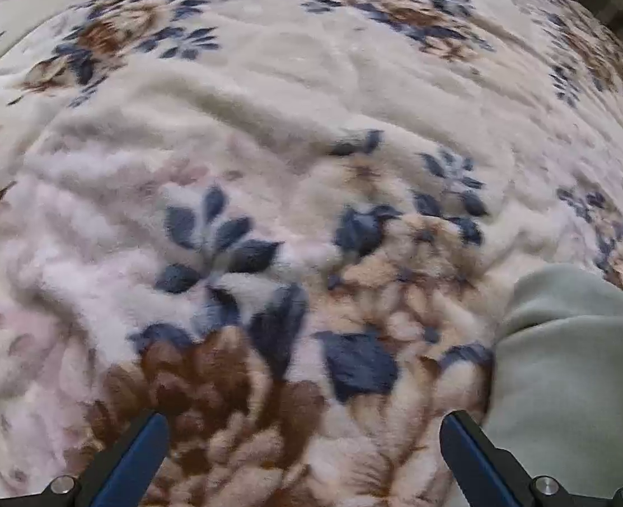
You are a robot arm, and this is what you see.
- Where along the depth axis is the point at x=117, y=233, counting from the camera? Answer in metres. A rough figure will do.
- About 0.18m from the camera.
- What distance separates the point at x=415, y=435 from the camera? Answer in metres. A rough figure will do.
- I'd say 0.17m.
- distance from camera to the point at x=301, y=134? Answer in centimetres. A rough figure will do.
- Roughly 22cm.
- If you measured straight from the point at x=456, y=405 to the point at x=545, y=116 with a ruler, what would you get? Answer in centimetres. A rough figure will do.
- ~33cm
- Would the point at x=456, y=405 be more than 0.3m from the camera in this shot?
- no
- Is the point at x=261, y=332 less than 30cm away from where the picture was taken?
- yes
